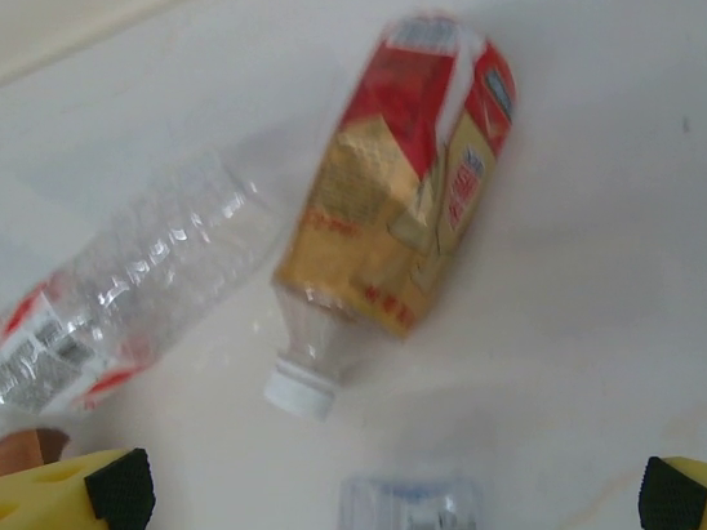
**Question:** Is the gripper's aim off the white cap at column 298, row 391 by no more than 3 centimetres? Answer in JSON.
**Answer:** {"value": false}

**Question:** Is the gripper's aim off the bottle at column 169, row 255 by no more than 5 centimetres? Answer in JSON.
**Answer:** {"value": false}

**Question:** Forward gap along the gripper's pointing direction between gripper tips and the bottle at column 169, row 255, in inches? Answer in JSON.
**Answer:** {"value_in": 6.3}

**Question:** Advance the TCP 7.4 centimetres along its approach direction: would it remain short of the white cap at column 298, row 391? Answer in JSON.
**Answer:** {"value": true}

